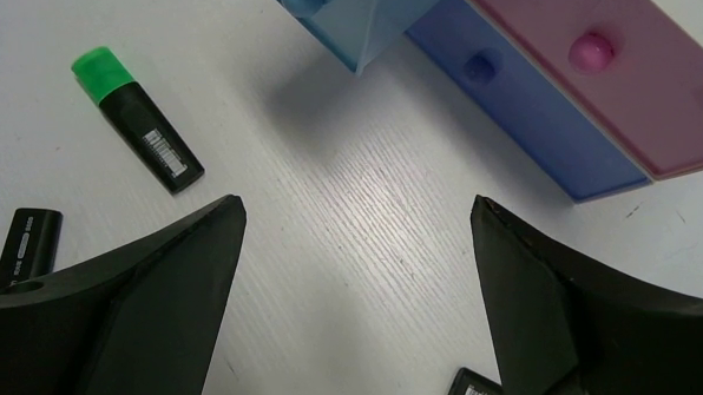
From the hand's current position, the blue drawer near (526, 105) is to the right.
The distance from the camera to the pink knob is 209 mm.
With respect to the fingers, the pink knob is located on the right.
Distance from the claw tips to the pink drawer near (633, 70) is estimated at 147 mm.
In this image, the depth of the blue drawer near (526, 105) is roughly 290 mm.
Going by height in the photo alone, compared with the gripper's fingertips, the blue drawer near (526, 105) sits higher.
